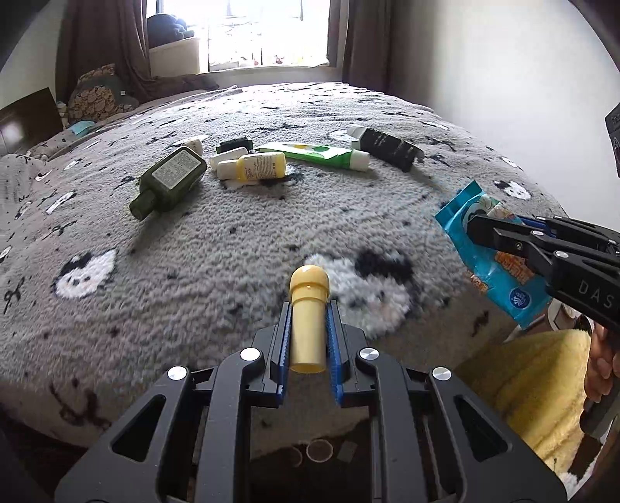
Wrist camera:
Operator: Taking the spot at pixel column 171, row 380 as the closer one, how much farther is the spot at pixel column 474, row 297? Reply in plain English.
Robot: I'd say 4.4 inches.
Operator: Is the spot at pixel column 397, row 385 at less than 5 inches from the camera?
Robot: Yes.
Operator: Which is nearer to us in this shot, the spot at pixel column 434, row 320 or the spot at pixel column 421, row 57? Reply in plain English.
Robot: I'd say the spot at pixel column 434, row 320.
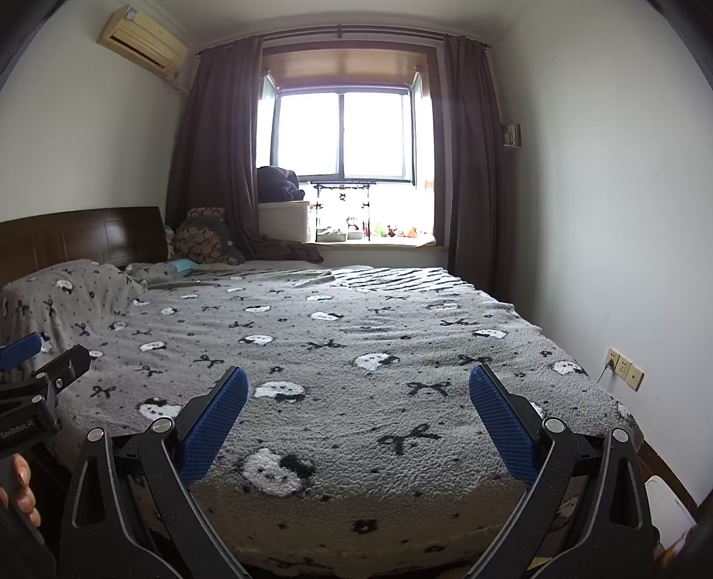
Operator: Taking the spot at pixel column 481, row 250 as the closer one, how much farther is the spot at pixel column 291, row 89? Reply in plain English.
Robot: I'd say 17.9 inches.
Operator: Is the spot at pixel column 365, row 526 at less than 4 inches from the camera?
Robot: No.
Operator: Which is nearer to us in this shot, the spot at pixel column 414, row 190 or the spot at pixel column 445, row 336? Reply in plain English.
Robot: I'd say the spot at pixel column 445, row 336.
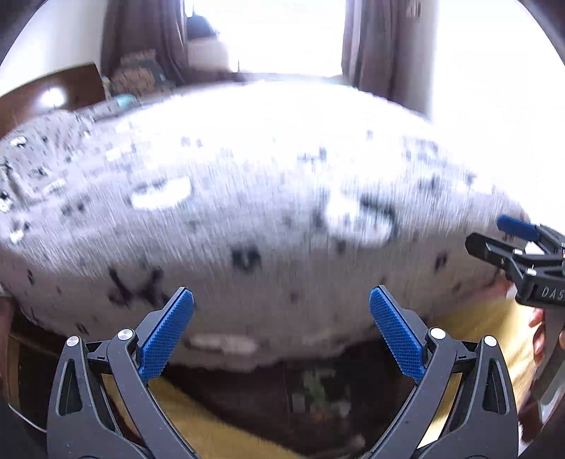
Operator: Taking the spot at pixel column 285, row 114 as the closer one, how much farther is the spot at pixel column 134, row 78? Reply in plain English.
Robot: I'd say 19.0 inches.
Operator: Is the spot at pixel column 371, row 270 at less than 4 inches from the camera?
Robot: No.
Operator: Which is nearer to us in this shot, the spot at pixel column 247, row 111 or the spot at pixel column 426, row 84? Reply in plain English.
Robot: I'd say the spot at pixel column 247, row 111.
